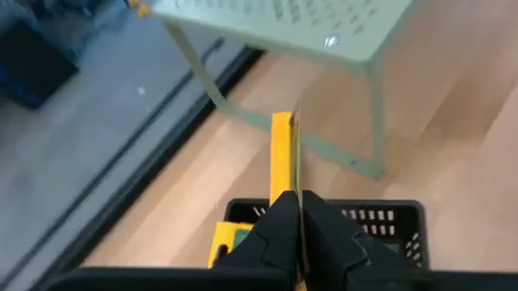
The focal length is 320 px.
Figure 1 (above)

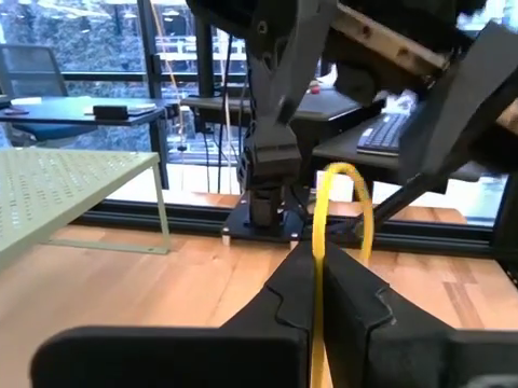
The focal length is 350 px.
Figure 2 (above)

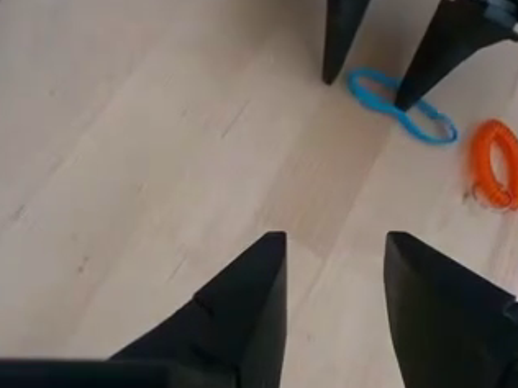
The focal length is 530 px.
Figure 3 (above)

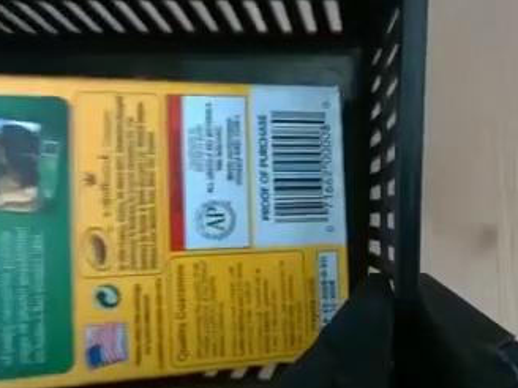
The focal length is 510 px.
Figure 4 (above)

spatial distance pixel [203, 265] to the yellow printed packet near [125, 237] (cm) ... 1.9
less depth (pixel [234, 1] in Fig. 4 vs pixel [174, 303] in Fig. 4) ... pixel [174, 303] in Fig. 4
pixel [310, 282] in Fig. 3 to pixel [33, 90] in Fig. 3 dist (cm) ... 17.0
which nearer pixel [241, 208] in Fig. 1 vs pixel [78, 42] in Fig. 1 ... pixel [241, 208] in Fig. 1
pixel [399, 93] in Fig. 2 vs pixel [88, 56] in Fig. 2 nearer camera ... pixel [399, 93] in Fig. 2
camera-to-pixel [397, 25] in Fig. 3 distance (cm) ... 33.8
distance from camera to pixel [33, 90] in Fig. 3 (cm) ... 26.0
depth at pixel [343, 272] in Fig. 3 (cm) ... 29.2
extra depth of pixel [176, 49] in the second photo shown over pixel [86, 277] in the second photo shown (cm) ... 273.5
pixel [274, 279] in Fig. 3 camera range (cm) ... 8.3
